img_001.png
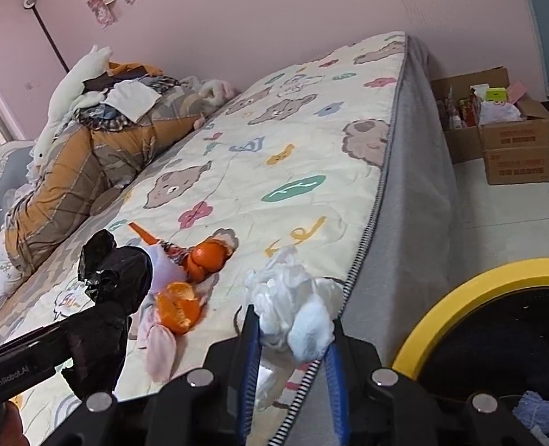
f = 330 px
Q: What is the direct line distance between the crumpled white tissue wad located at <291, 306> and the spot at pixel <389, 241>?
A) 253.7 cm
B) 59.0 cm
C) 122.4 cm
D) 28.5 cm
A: D
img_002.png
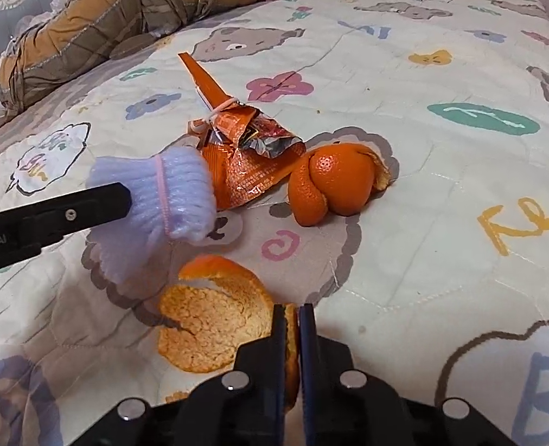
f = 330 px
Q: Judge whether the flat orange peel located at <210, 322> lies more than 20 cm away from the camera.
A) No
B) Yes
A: A
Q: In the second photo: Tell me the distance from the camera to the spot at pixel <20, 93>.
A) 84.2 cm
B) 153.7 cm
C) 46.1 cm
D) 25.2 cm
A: A
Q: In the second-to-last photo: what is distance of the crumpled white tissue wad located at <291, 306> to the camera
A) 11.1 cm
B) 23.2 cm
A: A
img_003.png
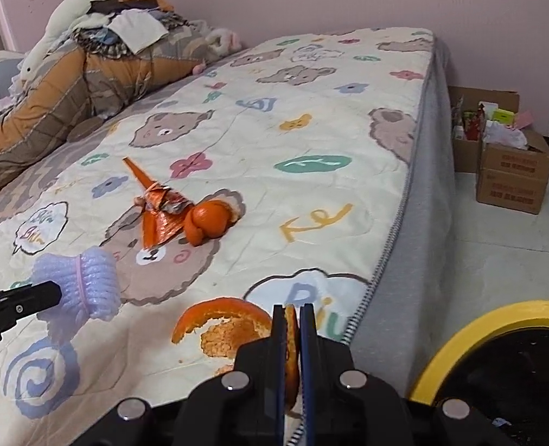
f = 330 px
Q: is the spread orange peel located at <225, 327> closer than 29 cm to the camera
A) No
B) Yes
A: B
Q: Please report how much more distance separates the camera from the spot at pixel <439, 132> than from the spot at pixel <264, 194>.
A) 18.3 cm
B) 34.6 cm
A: A
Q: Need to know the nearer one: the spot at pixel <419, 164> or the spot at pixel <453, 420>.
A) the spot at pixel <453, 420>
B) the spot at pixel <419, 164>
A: A
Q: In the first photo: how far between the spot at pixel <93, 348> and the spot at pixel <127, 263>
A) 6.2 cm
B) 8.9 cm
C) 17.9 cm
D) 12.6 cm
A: A
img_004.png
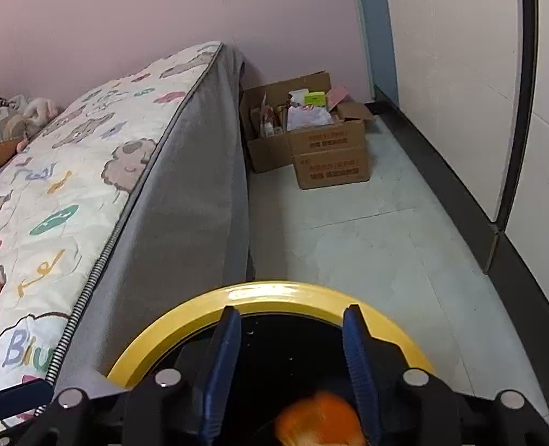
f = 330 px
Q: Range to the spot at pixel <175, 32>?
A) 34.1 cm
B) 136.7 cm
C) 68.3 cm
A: B
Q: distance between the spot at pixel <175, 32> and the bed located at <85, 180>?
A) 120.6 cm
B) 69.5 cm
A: A
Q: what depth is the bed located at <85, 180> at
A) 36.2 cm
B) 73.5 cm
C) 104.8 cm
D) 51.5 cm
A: D
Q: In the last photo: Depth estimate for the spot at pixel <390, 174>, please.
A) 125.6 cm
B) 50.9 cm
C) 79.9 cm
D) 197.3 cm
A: A
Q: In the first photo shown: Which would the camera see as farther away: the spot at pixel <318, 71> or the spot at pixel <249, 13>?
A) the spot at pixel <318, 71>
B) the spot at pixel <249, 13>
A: B
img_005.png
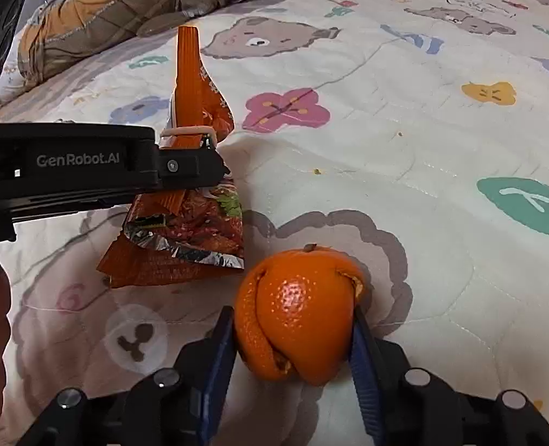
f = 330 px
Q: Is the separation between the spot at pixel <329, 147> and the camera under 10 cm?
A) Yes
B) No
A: B
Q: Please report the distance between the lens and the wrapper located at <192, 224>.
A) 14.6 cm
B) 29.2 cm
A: A
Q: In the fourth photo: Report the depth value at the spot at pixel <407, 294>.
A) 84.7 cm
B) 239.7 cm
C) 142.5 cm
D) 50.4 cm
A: A
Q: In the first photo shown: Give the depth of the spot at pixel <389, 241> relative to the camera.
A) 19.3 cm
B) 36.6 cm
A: B
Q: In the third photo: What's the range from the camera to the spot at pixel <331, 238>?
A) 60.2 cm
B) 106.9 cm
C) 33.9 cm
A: C
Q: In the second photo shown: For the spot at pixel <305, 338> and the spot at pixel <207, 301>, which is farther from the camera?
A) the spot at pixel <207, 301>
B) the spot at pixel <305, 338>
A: A
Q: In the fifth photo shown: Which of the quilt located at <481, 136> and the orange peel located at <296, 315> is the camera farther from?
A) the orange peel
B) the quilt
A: B
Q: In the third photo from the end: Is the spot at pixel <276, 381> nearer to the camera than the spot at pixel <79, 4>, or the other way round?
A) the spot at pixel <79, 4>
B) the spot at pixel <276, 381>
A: B
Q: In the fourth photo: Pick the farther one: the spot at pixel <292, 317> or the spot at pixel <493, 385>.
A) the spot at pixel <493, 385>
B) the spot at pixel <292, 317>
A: A
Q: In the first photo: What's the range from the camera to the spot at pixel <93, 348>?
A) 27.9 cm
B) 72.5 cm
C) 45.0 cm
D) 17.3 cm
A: D
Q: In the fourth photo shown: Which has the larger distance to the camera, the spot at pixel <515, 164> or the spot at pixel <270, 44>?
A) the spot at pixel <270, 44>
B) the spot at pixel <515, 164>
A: A
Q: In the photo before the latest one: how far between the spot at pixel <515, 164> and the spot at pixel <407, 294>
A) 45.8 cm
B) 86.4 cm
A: A
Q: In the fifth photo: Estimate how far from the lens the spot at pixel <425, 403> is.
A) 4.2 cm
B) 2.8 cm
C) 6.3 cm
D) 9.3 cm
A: C
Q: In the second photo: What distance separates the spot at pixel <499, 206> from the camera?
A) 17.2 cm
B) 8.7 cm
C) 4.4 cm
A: A
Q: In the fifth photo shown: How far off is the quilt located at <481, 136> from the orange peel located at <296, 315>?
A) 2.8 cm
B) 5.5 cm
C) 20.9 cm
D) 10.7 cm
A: C
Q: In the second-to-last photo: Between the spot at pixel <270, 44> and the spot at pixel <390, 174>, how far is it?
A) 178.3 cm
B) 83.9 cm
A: B
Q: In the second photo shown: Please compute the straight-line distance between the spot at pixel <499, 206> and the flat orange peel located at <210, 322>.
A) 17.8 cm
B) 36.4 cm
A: A
